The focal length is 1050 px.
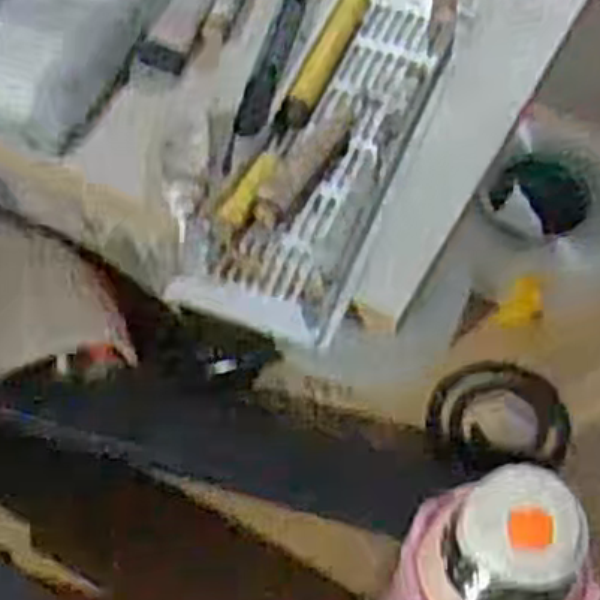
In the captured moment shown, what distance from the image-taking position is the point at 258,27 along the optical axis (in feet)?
1.918

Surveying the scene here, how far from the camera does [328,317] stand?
1.553 ft

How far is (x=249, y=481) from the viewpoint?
62.5cm

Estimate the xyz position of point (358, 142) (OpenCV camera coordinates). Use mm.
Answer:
(29, -79, 538)

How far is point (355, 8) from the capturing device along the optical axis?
23.50 inches

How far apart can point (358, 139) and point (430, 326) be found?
20.8 cm

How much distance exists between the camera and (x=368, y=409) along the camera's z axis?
2.239ft

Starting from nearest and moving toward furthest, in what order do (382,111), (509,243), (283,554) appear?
(382,111)
(283,554)
(509,243)

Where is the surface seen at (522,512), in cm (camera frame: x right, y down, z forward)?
(9.5, 9.1, 44.5)

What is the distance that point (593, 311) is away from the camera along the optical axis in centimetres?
72.7

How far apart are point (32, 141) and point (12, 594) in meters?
0.260

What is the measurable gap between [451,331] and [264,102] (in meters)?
0.244

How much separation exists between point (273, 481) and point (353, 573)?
0.073m

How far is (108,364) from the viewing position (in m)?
0.626

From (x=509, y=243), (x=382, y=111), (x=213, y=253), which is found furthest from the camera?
(x=509, y=243)

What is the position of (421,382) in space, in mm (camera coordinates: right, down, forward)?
(81, 55, 701)

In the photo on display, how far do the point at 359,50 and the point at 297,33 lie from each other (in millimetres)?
35

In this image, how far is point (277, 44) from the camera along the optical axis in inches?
22.39

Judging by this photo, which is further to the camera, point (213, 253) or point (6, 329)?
point (6, 329)

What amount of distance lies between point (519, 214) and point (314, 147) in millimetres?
247

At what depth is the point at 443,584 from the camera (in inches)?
18.55

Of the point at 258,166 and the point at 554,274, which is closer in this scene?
the point at 258,166
